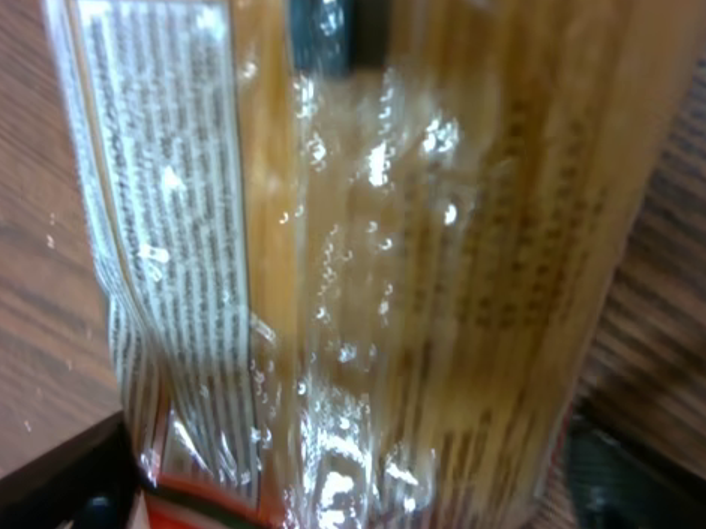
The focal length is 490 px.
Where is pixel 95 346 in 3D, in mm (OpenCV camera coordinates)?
(-72, 23, 135)

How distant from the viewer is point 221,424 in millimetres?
77

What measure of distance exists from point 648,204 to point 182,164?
0.068 m

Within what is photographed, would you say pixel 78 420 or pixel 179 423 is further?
pixel 78 420

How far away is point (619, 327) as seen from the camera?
84 mm

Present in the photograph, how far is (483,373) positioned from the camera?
0.065 meters

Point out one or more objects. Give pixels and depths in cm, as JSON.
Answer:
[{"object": "packet", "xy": [387, 248], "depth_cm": 5.8}]

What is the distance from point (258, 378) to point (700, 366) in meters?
0.073

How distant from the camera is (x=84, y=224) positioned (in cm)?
11.6

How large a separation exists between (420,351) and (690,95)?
0.052 m

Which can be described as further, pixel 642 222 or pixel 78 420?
pixel 78 420

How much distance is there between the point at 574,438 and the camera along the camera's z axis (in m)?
0.091

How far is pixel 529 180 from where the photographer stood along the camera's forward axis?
0.176 feet

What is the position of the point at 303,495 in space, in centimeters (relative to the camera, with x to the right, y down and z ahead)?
(-0.8, 3.6, 7.6)

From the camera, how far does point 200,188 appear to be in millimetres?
61

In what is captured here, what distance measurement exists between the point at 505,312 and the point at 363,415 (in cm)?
2.5

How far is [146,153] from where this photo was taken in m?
0.061
